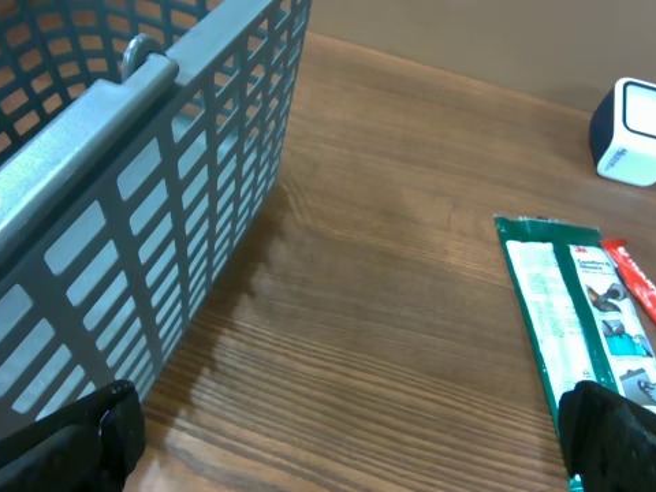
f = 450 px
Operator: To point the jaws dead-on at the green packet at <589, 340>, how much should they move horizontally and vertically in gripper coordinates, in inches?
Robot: right 8.8 in / down 7.8 in
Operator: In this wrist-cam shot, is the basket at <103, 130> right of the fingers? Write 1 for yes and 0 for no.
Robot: 0
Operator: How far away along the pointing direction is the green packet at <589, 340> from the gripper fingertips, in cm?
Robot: 27.4 cm
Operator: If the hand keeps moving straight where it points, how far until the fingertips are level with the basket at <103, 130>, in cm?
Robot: 6.2 cm
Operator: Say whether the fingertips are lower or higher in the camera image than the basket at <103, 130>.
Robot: lower
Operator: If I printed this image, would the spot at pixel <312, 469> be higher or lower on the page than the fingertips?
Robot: lower
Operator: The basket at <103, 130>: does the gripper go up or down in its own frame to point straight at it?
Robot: up
